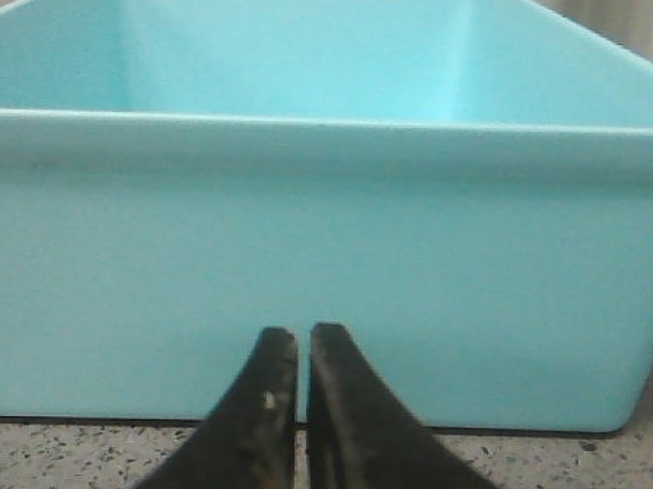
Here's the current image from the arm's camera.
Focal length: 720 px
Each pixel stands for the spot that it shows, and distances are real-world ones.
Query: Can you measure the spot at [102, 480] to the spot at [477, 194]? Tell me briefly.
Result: 0.130 meters
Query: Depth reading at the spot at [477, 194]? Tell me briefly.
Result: Depth: 0.183 meters.
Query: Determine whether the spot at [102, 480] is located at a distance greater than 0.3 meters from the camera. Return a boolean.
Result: false
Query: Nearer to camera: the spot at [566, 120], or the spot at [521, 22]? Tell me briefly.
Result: The closer one is the spot at [566, 120].
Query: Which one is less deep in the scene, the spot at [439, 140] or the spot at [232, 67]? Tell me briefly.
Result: Should be the spot at [439, 140].
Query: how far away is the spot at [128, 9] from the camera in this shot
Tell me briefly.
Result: Looks like 0.449 meters.
